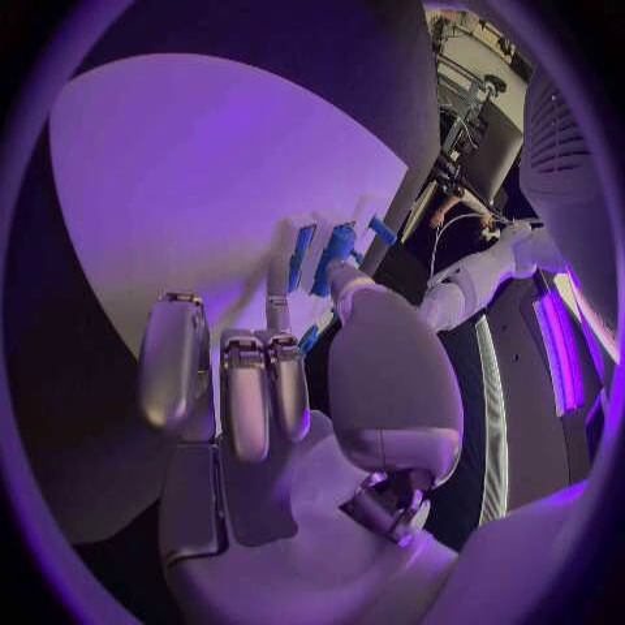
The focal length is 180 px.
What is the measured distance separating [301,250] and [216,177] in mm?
71

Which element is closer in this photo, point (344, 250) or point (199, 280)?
point (199, 280)

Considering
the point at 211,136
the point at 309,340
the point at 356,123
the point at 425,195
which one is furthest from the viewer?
the point at 425,195

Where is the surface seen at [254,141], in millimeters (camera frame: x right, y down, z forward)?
(-25, -63, 64)

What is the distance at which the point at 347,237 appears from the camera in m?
0.14

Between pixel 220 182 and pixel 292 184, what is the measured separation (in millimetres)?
47

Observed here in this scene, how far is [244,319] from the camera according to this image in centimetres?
14.2

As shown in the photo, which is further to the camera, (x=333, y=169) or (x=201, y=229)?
(x=333, y=169)

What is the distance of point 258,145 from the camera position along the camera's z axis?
0.218 feet

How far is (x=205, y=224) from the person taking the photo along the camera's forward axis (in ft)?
0.23

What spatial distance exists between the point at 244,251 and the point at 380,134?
159 mm

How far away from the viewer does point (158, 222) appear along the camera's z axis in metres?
0.05

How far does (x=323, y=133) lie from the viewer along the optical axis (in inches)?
3.45

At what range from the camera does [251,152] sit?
2.63 inches

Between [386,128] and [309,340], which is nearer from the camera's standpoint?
[386,128]

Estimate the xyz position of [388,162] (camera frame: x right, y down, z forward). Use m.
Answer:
(0.101, -0.150, 0.173)

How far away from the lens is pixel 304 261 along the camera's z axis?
0.460 ft

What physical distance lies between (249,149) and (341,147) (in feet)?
0.25

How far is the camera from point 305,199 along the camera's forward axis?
0.11 meters

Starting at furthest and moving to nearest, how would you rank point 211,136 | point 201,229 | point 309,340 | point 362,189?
point 309,340, point 362,189, point 201,229, point 211,136

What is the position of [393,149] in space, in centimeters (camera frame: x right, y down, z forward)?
(10.7, -16.3, 16.6)

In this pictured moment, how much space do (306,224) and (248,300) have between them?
64 mm
